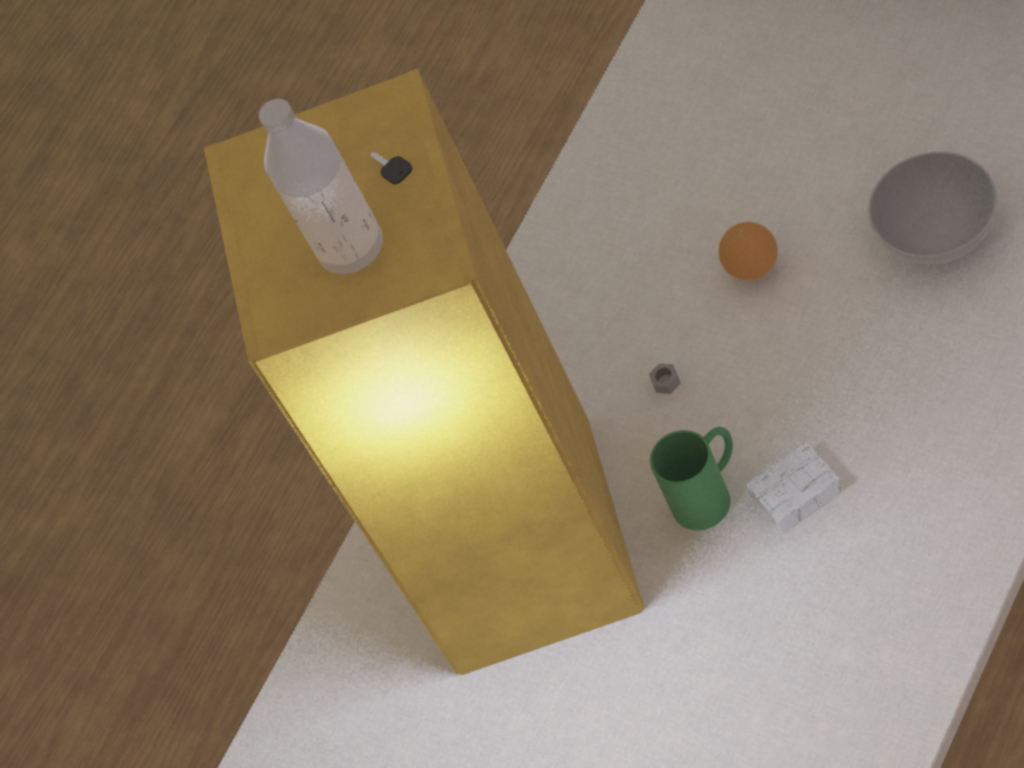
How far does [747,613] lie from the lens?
308.0cm

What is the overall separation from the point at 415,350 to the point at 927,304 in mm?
854

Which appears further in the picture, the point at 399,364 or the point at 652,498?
the point at 652,498

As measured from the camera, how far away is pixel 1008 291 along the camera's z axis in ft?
10.535

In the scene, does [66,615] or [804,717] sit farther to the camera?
[66,615]

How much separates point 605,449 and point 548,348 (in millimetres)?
223

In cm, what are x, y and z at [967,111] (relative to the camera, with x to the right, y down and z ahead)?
(56.9, -34.0, 336.7)

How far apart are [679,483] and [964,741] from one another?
0.804 metres

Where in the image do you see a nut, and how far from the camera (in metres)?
(668, 384), 3.254 metres

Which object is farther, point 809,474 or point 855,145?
point 855,145

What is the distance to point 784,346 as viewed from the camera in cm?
325.7

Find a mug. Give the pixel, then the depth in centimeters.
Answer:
(693, 477), 306.4 centimeters

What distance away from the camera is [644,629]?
3.106m

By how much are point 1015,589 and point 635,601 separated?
1.411ft

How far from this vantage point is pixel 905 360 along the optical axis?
3.200 m

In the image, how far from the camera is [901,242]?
3.277 meters

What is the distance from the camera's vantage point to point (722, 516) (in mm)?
3149

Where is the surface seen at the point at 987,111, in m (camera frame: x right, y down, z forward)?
(0.593, -0.340, 3.358)

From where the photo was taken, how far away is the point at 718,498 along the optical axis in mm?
3122
